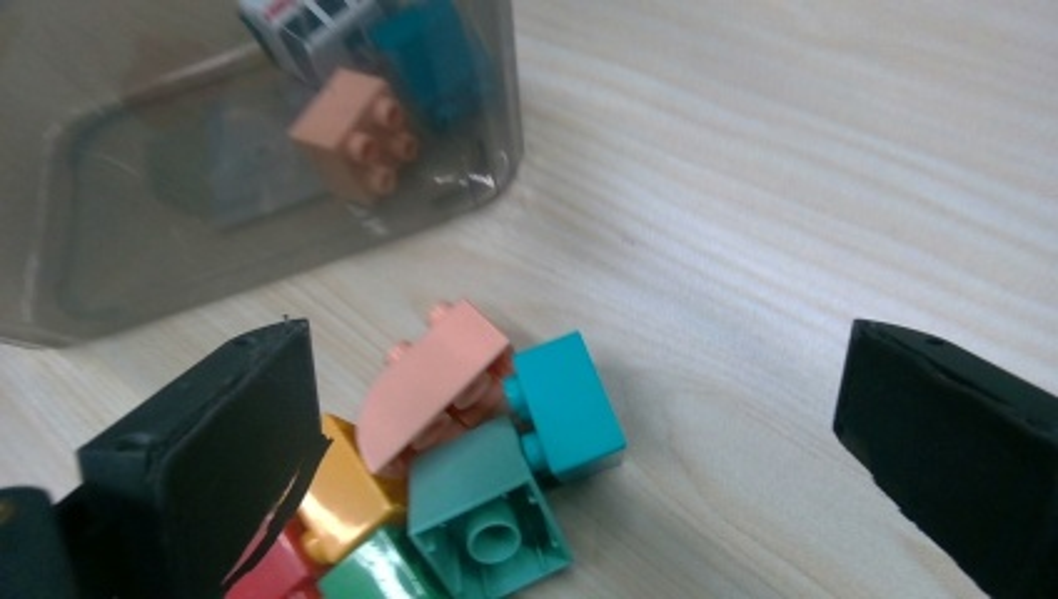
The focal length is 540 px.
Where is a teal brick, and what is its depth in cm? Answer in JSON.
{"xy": [567, 405], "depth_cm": 13.4}
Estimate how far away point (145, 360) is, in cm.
19.1
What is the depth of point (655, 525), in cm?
14.9
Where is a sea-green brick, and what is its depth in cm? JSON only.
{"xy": [482, 507], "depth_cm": 13.5}
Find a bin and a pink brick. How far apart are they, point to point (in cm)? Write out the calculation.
Bin: pixel (123, 250), depth ≈ 21.0 cm
Pink brick: pixel (355, 133), depth ≈ 17.8 cm
Gap across the image ≈ 10.7 cm
Depth gap = 21.0 - 17.8 = 3.2 cm
Total distance = √(gap across the image² + depth gap²) = √(10.7² + 3.2²) = 11.2 cm
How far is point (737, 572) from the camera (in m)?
0.142
